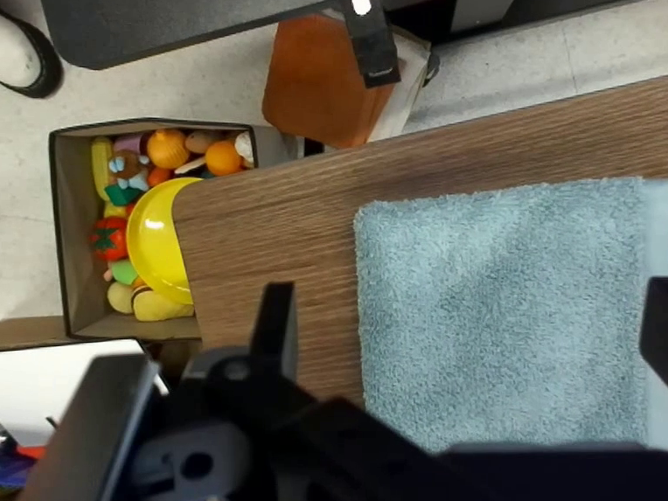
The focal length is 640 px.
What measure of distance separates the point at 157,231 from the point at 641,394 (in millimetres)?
737

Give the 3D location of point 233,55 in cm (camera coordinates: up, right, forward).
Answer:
(32.5, -16.7, 106.6)

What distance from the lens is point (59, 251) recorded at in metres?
0.91

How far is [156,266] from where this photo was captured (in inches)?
36.27

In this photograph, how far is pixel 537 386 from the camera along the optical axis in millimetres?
300

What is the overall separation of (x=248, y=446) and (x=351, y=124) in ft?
2.70

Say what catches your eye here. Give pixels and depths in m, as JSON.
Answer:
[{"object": "towel", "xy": [502, 298], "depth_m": 0.299}]

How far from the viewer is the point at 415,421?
1.040ft

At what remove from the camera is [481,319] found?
0.30 meters

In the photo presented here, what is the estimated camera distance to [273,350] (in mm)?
124

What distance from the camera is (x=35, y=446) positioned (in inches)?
41.44

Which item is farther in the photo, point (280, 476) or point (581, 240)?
point (581, 240)

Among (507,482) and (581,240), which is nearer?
(507,482)

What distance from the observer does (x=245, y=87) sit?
1069 mm

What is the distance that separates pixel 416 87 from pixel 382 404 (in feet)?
2.20

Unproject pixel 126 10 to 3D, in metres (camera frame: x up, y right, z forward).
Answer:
(0.126, -0.108, 0.336)

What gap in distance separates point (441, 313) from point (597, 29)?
0.80 m

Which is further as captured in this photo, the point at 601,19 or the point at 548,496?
the point at 601,19
